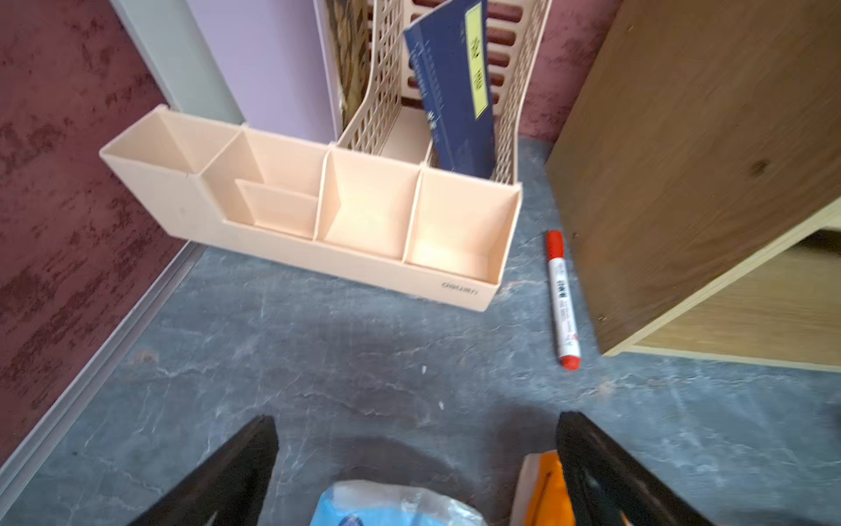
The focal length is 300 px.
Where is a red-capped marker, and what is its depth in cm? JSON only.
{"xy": [562, 303], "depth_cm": 27.8}
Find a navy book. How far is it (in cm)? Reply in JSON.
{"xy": [448, 35], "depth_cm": 25.4}
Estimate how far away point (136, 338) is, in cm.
24.4
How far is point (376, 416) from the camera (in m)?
0.226
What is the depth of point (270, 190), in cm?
25.8
